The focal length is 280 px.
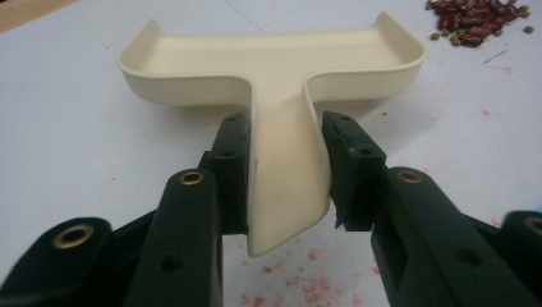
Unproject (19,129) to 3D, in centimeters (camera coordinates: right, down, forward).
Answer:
(-18.2, -1.7, 19.9)

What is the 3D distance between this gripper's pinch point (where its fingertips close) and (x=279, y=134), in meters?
0.02

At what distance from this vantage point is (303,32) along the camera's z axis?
0.20 meters

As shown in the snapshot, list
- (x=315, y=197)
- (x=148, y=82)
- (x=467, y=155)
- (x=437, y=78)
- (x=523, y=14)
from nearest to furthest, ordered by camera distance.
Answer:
(x=315, y=197) < (x=148, y=82) < (x=467, y=155) < (x=437, y=78) < (x=523, y=14)

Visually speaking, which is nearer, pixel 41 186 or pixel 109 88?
pixel 41 186

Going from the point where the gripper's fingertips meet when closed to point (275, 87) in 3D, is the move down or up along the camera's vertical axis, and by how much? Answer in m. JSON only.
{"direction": "up", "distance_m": 0.033}

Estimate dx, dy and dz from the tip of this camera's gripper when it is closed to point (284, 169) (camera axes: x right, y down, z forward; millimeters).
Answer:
(1, 11, 6)

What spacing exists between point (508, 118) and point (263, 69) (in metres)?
0.16

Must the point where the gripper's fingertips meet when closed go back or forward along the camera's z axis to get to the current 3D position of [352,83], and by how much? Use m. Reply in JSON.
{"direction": "forward", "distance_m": 0.029}

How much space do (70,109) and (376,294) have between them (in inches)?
9.29

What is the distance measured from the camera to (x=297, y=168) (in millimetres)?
113

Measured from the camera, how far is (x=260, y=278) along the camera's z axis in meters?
0.14

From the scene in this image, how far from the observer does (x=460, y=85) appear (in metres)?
0.19

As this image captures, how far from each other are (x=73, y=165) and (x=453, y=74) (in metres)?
0.27

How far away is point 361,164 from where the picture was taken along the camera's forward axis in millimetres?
77

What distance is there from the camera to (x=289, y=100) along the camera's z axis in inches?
5.72

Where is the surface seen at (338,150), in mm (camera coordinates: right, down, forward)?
(22, -1, 90)

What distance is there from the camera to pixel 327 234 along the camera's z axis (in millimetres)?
151

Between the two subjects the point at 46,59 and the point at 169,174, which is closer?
the point at 169,174

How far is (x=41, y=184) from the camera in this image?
0.584ft

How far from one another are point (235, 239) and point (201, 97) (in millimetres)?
79

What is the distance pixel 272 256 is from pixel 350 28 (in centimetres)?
16.7

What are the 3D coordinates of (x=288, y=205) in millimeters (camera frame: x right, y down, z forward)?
(6, 20, 106)

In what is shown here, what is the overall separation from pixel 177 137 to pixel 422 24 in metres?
0.21

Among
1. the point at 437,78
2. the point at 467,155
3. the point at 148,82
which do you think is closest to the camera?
the point at 148,82

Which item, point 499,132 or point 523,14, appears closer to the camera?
point 499,132

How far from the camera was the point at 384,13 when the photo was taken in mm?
197
